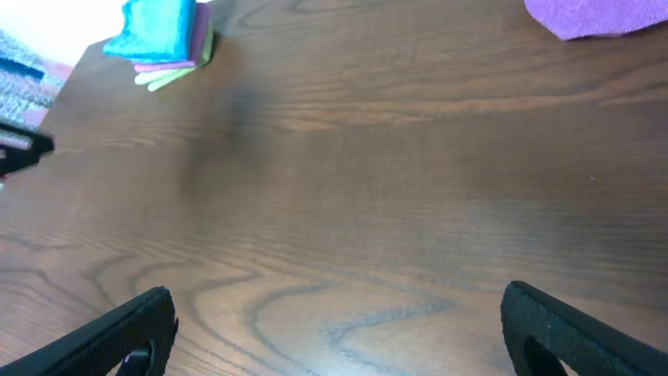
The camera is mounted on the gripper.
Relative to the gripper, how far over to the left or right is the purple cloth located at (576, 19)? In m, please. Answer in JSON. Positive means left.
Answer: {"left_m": -0.218}
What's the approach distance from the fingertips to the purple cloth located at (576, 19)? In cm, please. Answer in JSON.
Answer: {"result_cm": 26.5}
